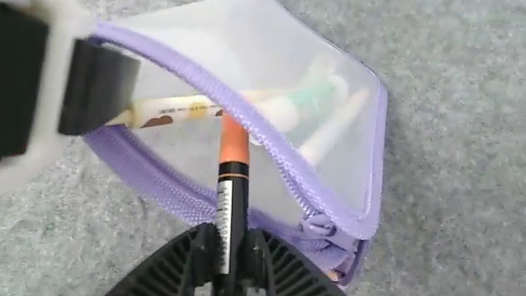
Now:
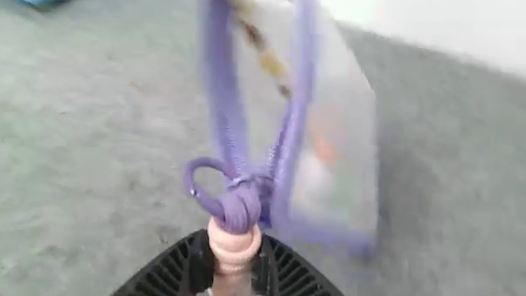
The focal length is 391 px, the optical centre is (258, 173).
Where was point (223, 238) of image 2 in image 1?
moved
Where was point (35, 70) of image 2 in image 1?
out of view
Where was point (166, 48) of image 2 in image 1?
out of view
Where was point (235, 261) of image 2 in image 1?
moved
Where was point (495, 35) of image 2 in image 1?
out of view
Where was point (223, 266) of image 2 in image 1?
moved
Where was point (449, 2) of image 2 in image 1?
out of view
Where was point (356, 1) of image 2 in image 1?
out of view
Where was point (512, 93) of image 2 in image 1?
out of view
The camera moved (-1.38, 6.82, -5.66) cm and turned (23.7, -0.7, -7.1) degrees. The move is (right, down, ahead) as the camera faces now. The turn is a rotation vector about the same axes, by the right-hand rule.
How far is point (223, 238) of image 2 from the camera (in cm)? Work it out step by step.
Match in image 1: it moved, so can't triangulate
Depth by eye: about 11.9 cm
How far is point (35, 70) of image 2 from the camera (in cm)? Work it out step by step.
Match in image 1: out of view, so can't triangulate
Depth by eye: about 43.7 cm
